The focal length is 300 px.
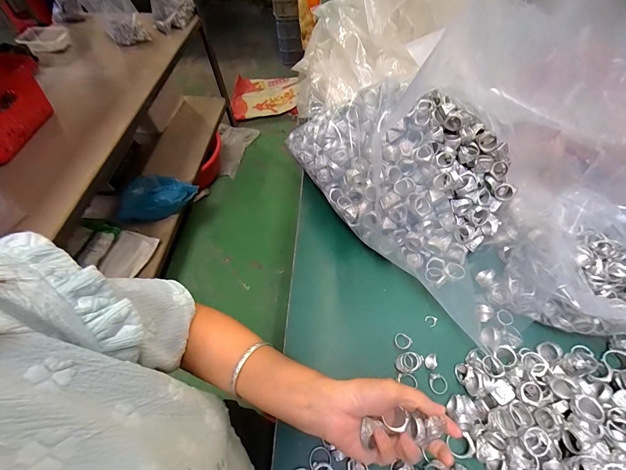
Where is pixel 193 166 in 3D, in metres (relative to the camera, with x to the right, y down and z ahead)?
(-0.525, -0.302, 1.340)

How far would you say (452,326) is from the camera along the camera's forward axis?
409 millimetres

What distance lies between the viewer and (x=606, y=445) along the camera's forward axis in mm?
302

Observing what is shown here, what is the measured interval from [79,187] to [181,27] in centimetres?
70.3

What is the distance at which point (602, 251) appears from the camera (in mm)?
349

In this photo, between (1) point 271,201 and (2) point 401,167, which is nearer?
(2) point 401,167

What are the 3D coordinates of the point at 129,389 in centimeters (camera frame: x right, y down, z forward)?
(-13.4, 11.4, 22.3)

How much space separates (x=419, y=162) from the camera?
1.433 ft

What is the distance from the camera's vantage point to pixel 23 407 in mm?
158

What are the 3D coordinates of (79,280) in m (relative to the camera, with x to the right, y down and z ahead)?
(-0.164, 0.032, 0.214)

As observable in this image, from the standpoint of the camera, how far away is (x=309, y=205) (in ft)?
1.729

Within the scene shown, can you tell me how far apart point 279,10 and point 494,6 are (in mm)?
1359

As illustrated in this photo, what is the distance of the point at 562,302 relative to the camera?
1.215ft

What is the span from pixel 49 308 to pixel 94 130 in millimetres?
880

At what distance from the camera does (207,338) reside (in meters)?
0.339

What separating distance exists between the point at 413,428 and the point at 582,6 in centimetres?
78.9

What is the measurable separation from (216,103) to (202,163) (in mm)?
301

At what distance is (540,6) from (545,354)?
0.638 meters

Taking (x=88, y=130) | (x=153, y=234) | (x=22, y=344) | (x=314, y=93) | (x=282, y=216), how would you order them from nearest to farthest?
(x=22, y=344)
(x=314, y=93)
(x=88, y=130)
(x=153, y=234)
(x=282, y=216)

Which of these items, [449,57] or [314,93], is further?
[314,93]

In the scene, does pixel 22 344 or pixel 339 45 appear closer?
pixel 22 344

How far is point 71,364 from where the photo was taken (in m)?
0.192

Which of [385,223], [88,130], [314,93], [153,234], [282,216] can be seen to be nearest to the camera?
[385,223]
